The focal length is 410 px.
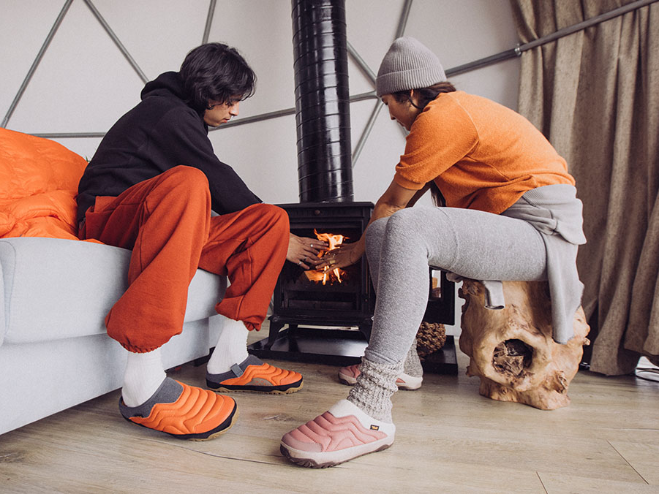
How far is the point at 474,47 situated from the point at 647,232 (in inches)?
60.5

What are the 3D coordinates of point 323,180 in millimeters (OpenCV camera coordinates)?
(-33, -387, 2366)

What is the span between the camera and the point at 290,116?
10.2ft

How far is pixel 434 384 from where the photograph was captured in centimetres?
158

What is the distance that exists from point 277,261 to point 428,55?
33.8 inches

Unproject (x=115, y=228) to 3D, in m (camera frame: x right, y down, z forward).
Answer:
(-0.66, -0.06, 1.28)

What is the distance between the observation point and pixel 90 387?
3.76 feet

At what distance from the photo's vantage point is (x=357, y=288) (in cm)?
192

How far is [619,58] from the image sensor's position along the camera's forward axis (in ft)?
6.15

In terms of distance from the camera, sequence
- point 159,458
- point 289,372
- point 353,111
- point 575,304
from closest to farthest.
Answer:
point 159,458 → point 575,304 → point 289,372 → point 353,111

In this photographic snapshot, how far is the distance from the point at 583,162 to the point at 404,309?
153cm

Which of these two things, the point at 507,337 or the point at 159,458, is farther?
the point at 507,337

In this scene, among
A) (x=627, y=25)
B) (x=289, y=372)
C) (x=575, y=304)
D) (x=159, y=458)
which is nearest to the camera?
(x=159, y=458)

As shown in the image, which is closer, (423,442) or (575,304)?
(423,442)

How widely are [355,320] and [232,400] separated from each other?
83 cm

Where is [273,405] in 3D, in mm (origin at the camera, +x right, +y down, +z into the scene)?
(-180, 513, 1333)

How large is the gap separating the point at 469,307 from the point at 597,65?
1.46 m

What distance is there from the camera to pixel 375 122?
2854mm

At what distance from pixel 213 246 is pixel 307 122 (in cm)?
121

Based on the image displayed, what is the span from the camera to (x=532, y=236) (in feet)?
4.02

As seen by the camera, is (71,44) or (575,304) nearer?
(575,304)

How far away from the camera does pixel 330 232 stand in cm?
197

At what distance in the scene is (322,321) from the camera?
1.95 m
